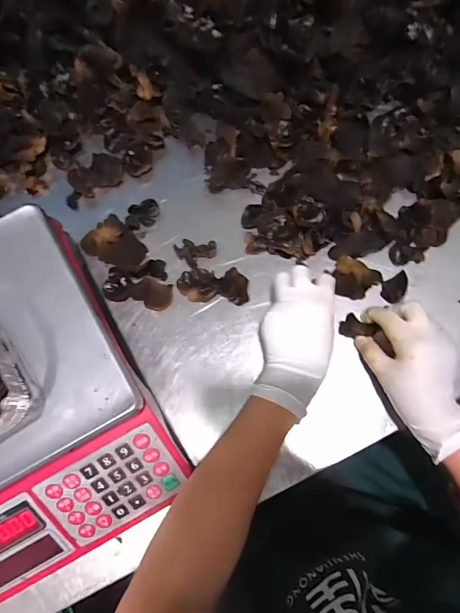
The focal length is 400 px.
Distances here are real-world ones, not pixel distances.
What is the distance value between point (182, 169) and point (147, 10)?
15.6cm

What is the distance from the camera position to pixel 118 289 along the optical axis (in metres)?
0.469

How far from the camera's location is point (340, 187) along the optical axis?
0.471 m

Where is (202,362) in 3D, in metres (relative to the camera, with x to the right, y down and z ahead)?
(-0.031, 0.065, 0.442)

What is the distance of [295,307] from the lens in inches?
15.56

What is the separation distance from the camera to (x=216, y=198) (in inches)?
20.27

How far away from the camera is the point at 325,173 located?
1.556 feet

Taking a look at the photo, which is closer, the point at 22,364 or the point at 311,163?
the point at 22,364

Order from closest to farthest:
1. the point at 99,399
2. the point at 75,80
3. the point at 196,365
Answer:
1. the point at 99,399
2. the point at 196,365
3. the point at 75,80

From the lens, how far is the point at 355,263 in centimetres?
44.4

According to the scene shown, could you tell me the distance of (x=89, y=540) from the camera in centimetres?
35.6

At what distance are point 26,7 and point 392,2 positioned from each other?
386 mm

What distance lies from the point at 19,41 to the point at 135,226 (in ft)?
0.797

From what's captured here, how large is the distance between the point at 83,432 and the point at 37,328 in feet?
0.333

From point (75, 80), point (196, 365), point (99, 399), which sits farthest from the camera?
point (75, 80)

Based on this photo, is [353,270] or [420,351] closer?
[420,351]

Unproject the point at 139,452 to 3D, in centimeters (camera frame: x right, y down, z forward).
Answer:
(-8.4, 13.7, 35.3)

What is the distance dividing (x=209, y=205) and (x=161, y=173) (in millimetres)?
72

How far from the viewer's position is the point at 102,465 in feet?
1.147

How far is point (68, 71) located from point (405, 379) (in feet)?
1.733

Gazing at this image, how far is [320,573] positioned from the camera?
0.267 m

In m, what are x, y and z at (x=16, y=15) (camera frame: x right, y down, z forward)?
(-0.229, -0.306, 0.479)

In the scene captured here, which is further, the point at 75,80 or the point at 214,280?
the point at 75,80
